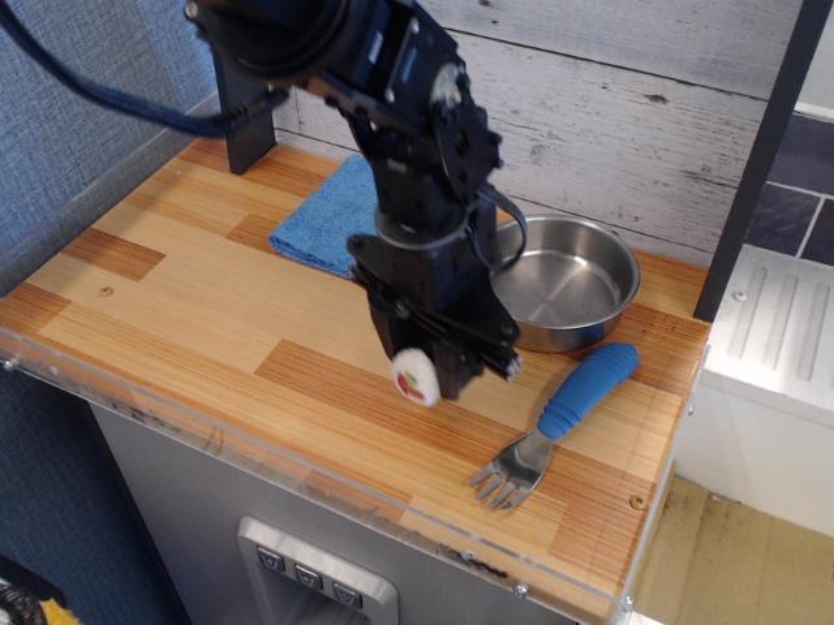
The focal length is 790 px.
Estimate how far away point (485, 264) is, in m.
0.37
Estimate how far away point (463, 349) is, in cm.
36.0
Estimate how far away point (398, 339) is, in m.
0.41
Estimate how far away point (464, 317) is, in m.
0.35
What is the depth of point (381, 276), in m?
0.37
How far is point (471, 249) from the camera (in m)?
0.35
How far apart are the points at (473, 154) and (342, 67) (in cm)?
8.7
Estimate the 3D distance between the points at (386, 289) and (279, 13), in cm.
20.3
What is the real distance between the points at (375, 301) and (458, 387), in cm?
5.8
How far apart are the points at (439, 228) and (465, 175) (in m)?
0.03
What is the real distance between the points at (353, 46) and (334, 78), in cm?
1.1
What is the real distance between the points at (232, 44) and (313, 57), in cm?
2.2
